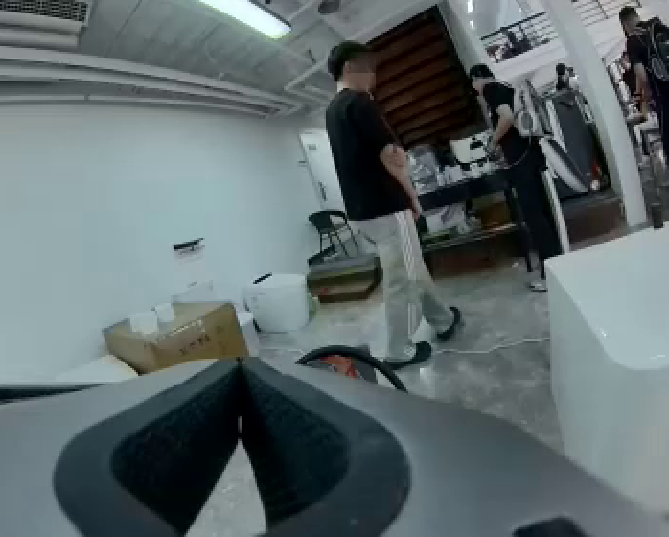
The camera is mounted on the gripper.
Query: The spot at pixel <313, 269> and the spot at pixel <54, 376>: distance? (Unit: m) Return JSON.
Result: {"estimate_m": 3.124}
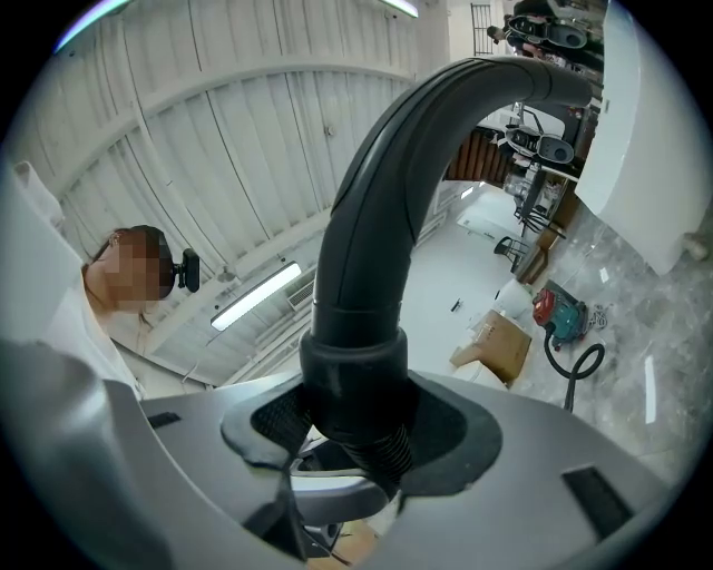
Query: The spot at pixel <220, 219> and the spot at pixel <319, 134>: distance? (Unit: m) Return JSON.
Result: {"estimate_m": 1.368}
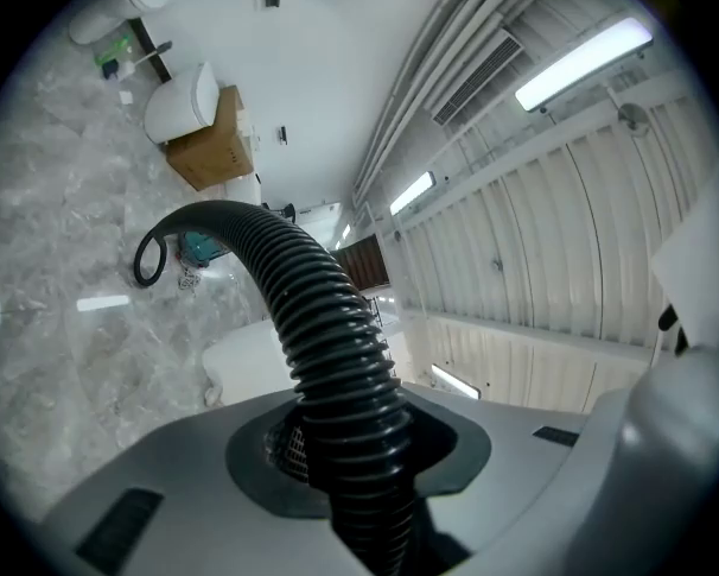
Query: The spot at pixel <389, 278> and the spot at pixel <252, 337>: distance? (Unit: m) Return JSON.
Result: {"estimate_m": 3.408}
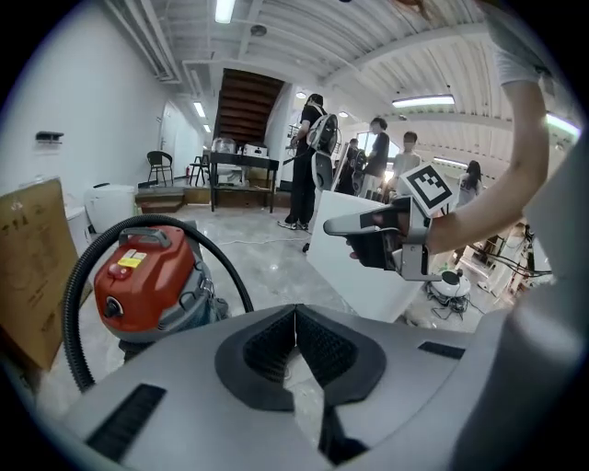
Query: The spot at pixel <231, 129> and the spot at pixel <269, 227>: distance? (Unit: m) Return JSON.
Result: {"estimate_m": 3.462}
